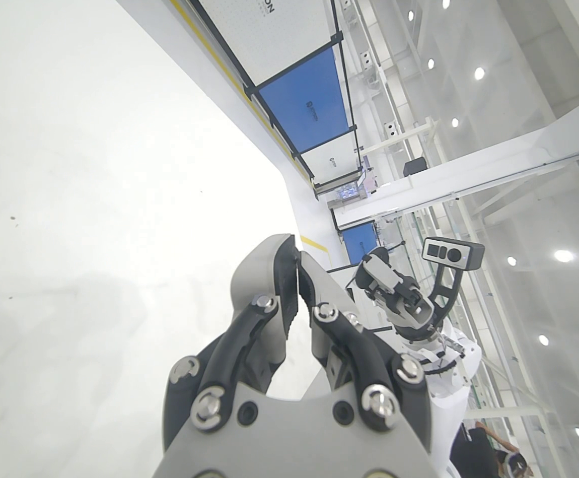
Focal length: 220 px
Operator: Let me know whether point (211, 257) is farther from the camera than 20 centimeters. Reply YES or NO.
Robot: YES.
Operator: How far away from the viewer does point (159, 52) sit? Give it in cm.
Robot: About 30.6 centimeters from the camera.
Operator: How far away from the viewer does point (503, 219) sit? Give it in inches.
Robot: About 131.6 inches.
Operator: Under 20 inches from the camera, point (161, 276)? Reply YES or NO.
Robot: YES.
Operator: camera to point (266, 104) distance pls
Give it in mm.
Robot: 1775 millimeters or so.
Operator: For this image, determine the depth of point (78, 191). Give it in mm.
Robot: It's roughly 176 millimeters from the lens.
